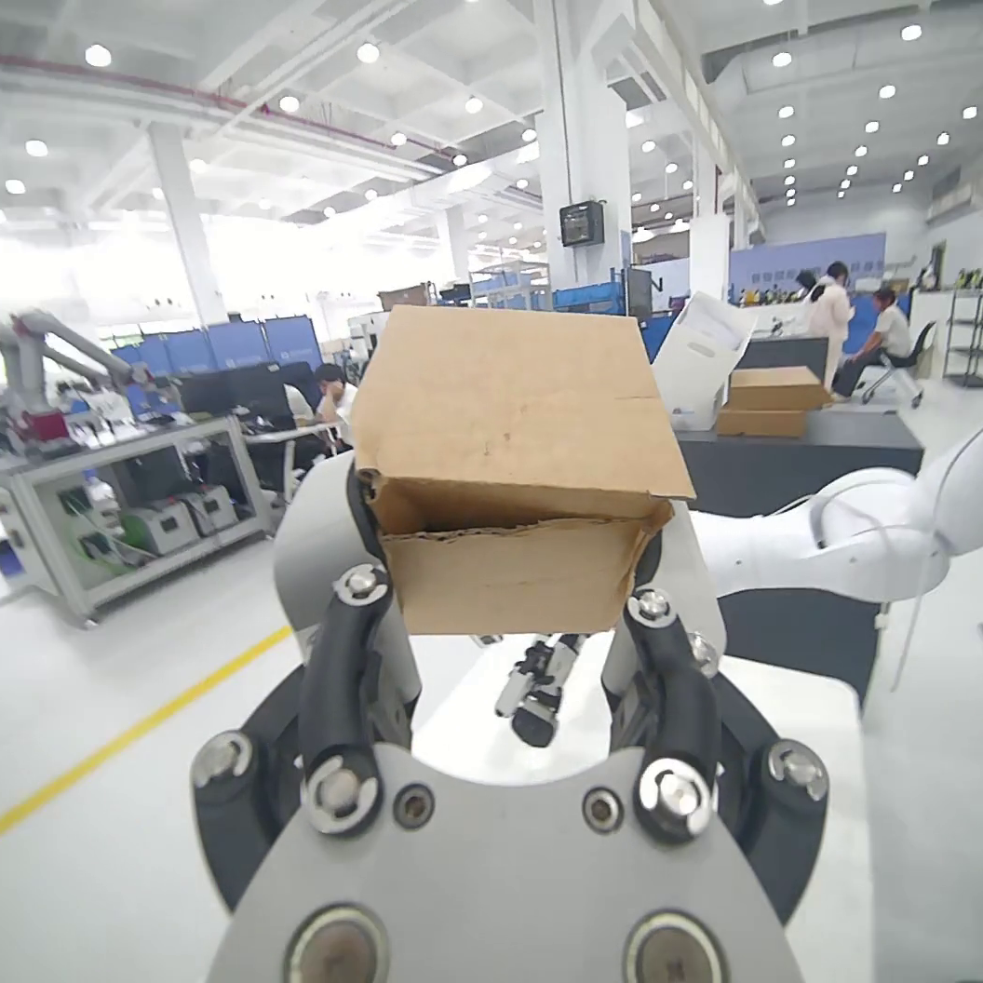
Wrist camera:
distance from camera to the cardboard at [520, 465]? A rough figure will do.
4 in
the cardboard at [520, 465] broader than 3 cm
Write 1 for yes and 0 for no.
1
